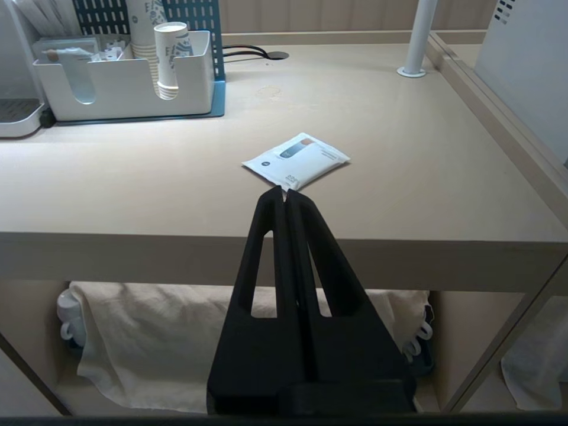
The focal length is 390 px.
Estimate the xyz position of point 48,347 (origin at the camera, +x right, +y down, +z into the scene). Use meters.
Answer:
(-0.476, 0.270, 0.734)

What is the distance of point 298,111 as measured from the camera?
2.244 feet

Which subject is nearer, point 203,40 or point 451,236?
point 451,236

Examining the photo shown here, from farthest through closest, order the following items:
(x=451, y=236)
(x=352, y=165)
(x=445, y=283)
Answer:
(x=352, y=165)
(x=445, y=283)
(x=451, y=236)

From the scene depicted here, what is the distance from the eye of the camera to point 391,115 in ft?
2.207

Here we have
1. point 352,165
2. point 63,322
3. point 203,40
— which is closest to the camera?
point 352,165

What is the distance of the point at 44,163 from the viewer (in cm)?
55.3

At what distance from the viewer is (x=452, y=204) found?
49.6 cm

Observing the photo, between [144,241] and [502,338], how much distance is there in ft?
1.761

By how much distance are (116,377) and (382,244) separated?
65.1cm

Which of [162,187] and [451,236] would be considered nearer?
[451,236]

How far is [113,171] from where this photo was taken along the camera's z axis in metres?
0.538

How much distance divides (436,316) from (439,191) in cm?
38.0

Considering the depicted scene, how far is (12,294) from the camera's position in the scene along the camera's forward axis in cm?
63.0

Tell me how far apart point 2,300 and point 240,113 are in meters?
0.515

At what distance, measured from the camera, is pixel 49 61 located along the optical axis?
59.4cm

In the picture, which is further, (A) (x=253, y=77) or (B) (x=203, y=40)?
(A) (x=253, y=77)

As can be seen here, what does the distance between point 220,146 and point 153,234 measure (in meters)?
0.202

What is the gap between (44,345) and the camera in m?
0.722

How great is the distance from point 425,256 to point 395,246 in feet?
0.135

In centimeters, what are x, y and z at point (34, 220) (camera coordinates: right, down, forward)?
(-31.2, 1.0, 45.6)

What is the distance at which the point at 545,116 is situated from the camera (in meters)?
0.555

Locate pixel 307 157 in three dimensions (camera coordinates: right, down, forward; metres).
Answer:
(0.032, -0.079, 0.560)
